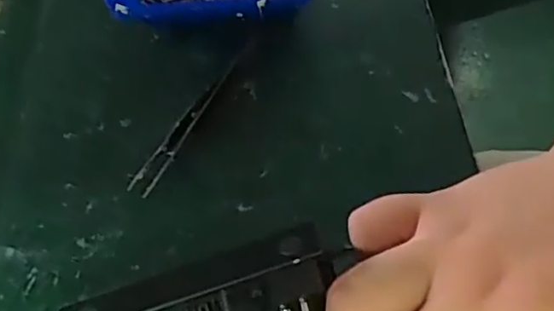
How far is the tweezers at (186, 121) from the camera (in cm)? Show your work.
Edge pixels: (255, 39), (141, 191)
Physical span across the line of sight ≈ 10.6 cm
Apparent span = √((255 − 141)² + (191 − 39)²) = 190 px
Focal length ≈ 610 px
Distance from the camera = focal length × physical span ÷ apparent span = 610 × 10.6 ÷ 190 = 34.0 cm
